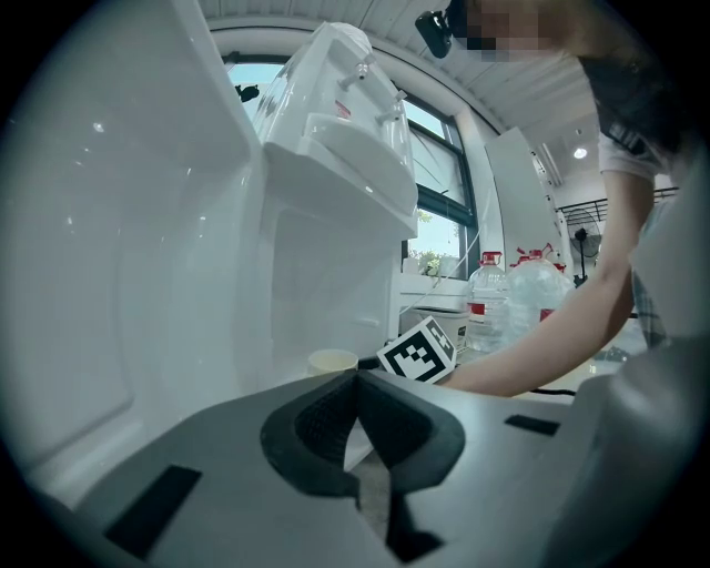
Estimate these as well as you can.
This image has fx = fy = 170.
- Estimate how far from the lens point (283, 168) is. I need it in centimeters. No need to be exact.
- 12 centimeters
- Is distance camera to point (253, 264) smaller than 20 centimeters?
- yes
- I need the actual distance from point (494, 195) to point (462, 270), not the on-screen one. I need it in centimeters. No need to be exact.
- 80 centimeters
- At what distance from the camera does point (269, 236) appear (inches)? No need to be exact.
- 6 inches
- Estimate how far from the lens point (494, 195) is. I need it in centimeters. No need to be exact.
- 119 centimeters
